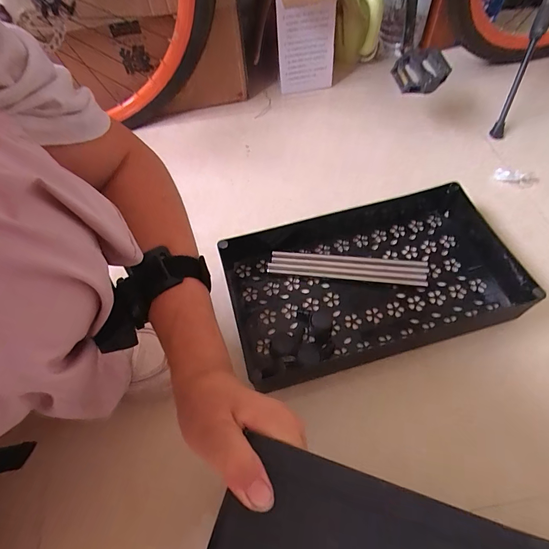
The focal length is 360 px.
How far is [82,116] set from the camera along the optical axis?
25.0 centimetres

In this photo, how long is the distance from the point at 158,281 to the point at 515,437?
0.470 metres

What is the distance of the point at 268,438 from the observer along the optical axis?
207 mm

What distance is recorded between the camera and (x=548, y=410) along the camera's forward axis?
0.460 m

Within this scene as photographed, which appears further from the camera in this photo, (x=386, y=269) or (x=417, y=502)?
(x=386, y=269)

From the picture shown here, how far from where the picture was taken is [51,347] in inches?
5.61

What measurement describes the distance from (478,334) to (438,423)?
0.141 meters

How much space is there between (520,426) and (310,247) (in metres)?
0.383

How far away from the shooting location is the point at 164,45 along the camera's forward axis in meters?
0.688

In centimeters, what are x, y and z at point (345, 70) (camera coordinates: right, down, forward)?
(19.2, -55.0, 95.7)

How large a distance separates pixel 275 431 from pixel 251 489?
0.110 feet

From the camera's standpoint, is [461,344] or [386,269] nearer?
[461,344]

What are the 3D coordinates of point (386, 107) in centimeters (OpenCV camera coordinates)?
(24.4, -36.4, 77.2)

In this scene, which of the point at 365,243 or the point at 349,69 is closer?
the point at 365,243

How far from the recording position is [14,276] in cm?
11.6

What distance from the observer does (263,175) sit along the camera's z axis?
71.9cm

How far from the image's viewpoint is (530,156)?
692mm

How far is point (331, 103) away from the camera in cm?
81.3

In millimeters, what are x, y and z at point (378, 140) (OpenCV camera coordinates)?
(218, -280, 743)

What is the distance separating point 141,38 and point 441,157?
635 millimetres

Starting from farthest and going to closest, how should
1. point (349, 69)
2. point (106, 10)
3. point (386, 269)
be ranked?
point (349, 69), point (106, 10), point (386, 269)

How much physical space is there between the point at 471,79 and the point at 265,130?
542mm

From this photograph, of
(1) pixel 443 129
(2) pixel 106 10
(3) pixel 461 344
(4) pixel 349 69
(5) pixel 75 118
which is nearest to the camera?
(5) pixel 75 118
